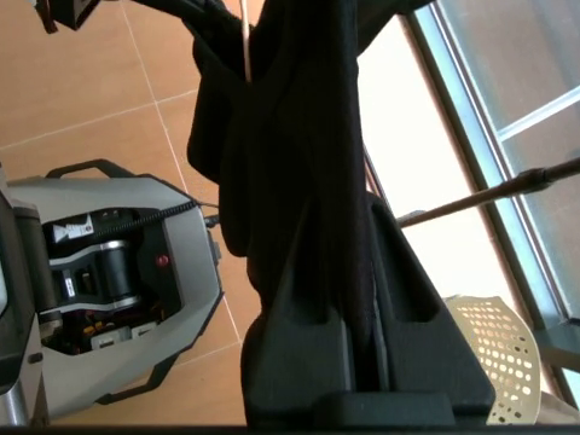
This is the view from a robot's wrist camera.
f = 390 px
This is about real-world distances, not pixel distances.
Q1. distance from the spot at pixel (x=539, y=332) to the spot at pixel (x=121, y=284)? Roughly is fine.
A1. about 128 centimeters

Q2. depth of the spot at pixel (x=121, y=284)
Roughly is fine.
A2. about 100 centimeters

Q3. Looking at this photo, what's the depth of the spot at pixel (x=570, y=389)? Roughly is fine.
A3. about 117 centimeters

Q4. distance from camera to the spot at pixel (x=512, y=139)? Roughly is fine.
A4. about 132 centimeters

Q5. How far away does the spot at pixel (x=195, y=365) sit from the point where this was shot? Roughly is fine.
A5. about 117 centimeters

Q6. In this picture, how far from the camera is the spot at pixel (x=539, y=332)? Roughly is fine.
A6. about 122 centimeters

